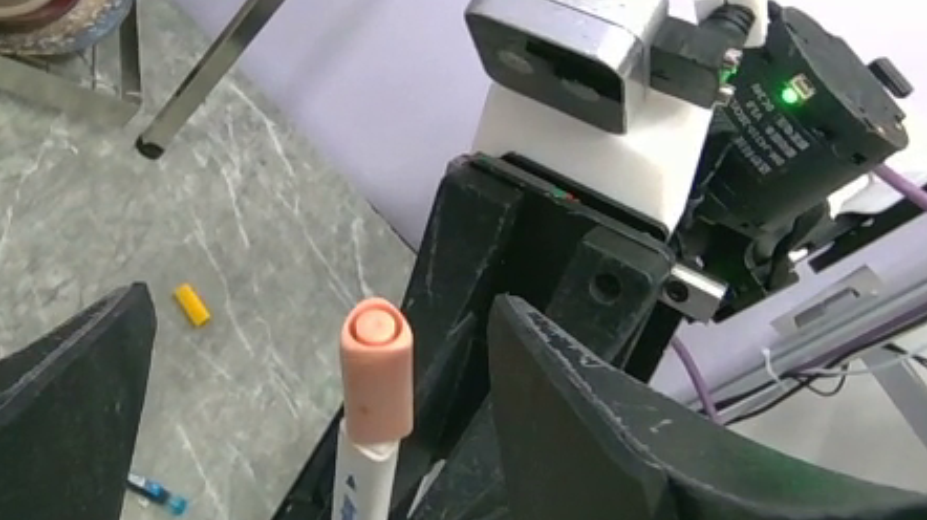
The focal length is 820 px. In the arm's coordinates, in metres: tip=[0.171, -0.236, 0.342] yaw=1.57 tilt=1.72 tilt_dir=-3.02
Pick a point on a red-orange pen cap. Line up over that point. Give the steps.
Red-orange pen cap: at (376, 372)
Where the gripper would land: below the picture
Gap right in the picture ≈ 0.011 m
Gap up in the picture ≈ -0.010 m, ignoring height (the point only appears above the landing spot because of the viewpoint)
Picture right, in the arm's axes = (cos(yaw), sin(yaw)) = (cos(1.57), sin(1.57)) = (0.001, 1.000)
Picture up, in the arm's axes = (-sin(yaw), cos(yaw)) = (-1.000, 0.001)
Move = gap right × picture right + gap up × picture up = 0.011 × (0.001, 1.000) + (-0.010) × (-1.000, 0.001) = (0.010, 0.011) m
Target = tip + move = (0.171, -0.236) + (0.010, 0.011) = (0.181, -0.225) m
Distance to move = √(0.010² + 0.011²) = 0.015 m
Lined up to begin with (within 0.02 m)? 0.015 < 0.02, so yes
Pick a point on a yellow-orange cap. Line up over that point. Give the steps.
Yellow-orange cap: at (191, 307)
Where the gripper would land: below the picture
Gap right in the picture ≈ 0.109 m
Gap up in the picture ≈ 0.302 m
Picture right, in the arm's axes = (cos(yaw), sin(yaw)) = (cos(1.57), sin(1.57)) = (0.001, 1.000)
Picture up, in the arm's axes = (-sin(yaw), cos(yaw)) = (-1.000, 0.001)
Move = gap right × picture right + gap up × picture up = 0.109 × (0.001, 1.000) + 0.302 × (-1.000, 0.001) = (-0.302, 0.109) m
Target = tip + move = (0.171, -0.236) + (-0.302, 0.109) = (-0.131, -0.127) m
Distance to move = √((-0.302)² + 0.109²) = 0.321 m
Lined up to begin with (within 0.02 m)? 0.321 ≥ 0.02, so no
